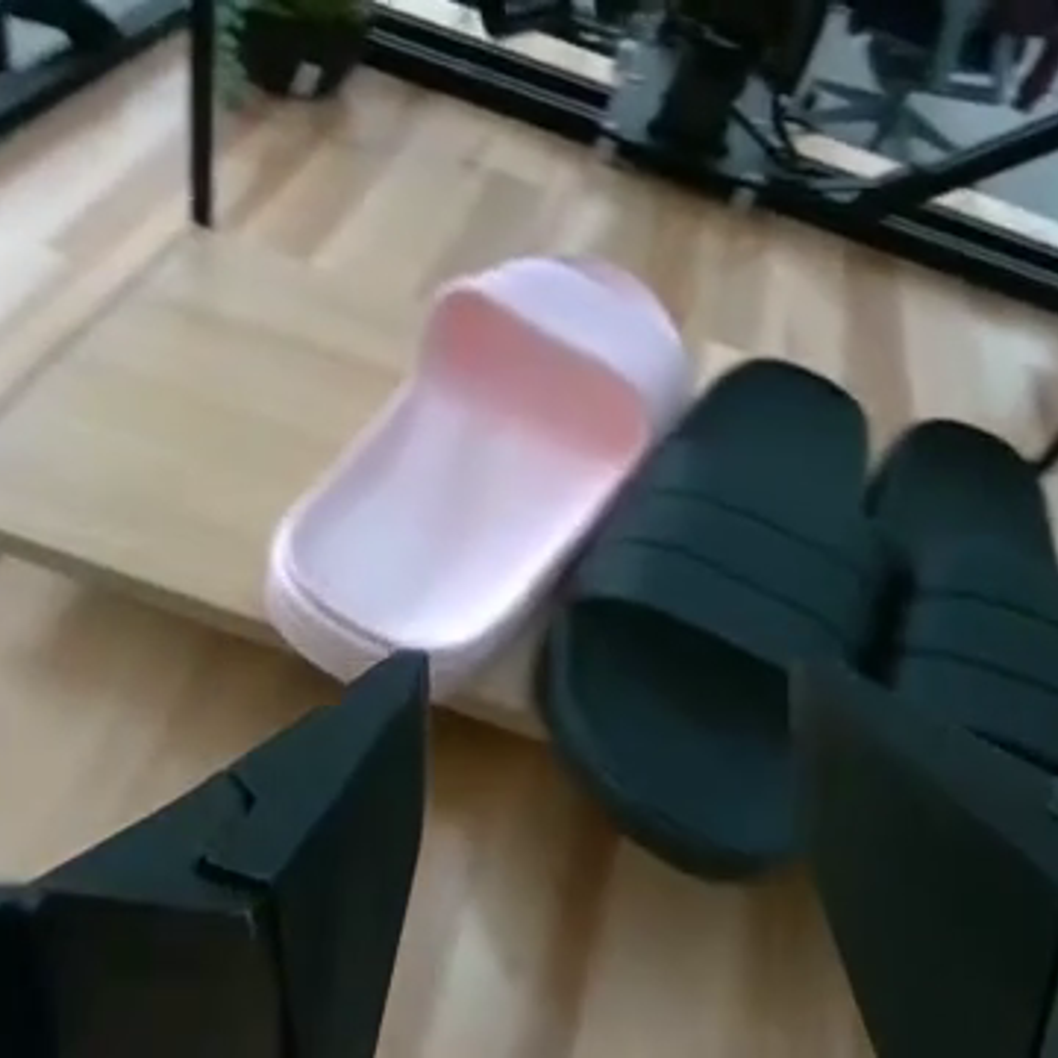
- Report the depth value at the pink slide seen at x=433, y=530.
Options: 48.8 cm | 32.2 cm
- 32.2 cm
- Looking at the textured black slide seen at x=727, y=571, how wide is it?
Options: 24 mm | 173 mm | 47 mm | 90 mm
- 90 mm
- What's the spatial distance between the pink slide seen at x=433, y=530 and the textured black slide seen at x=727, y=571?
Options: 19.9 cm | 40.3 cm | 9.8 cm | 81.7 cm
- 9.8 cm
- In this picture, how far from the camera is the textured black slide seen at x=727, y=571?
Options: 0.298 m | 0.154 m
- 0.298 m
